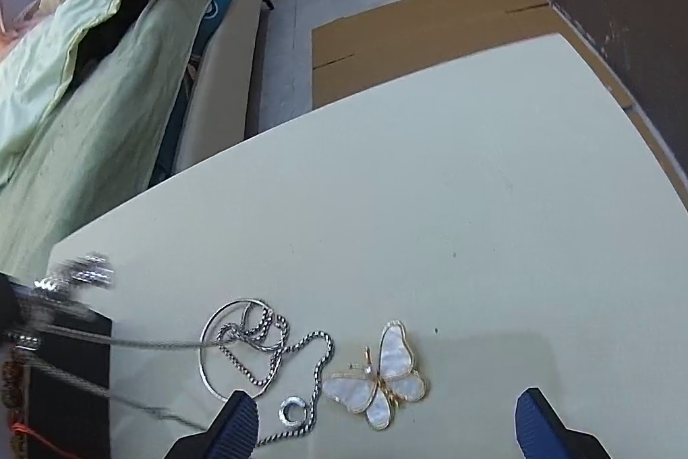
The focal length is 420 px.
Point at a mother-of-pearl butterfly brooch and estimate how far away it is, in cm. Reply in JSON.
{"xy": [374, 391], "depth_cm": 16.3}
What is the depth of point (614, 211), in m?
0.158
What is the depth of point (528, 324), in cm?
15.4
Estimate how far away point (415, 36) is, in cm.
96.5
